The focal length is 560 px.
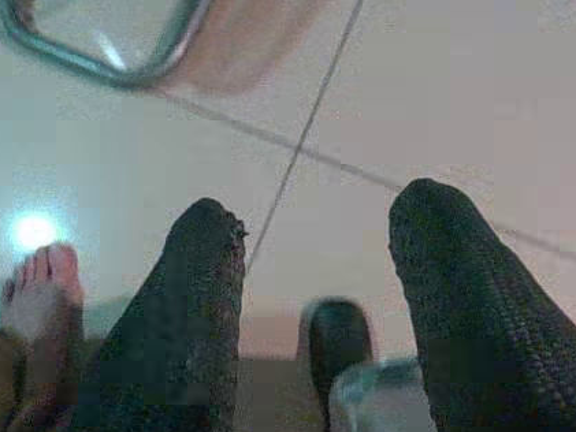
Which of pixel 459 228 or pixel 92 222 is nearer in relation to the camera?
pixel 459 228

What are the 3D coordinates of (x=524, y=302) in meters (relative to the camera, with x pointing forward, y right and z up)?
(0.068, 0.029, -0.010)

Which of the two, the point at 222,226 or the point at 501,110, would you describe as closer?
the point at 222,226

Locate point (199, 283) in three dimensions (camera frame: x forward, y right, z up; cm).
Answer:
(7.5, -1.2, -0.9)

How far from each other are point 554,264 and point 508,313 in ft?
2.114

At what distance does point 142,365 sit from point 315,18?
0.649 metres

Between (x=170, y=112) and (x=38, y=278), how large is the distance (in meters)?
0.243

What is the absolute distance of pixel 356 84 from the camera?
0.654 m

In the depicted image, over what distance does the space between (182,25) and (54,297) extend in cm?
34.4

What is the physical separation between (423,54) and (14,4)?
1.635 ft

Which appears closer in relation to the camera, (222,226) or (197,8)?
(222,226)

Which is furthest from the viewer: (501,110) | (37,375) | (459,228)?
(501,110)

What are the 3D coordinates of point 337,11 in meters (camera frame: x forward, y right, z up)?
(0.659, 0.060, 0.246)

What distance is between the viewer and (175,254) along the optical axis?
8.2 centimetres

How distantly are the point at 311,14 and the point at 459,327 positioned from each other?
2.101 ft

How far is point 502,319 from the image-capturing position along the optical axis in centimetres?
6.7

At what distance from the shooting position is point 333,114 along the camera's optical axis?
0.664 metres

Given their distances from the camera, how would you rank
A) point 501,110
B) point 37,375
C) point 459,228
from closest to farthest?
point 459,228 < point 37,375 < point 501,110

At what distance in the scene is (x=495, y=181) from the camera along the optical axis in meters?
0.652

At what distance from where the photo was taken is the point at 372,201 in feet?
2.147

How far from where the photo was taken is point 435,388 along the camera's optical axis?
0.080 m

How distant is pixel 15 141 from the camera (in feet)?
2.177

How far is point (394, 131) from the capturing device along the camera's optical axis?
65.6 cm
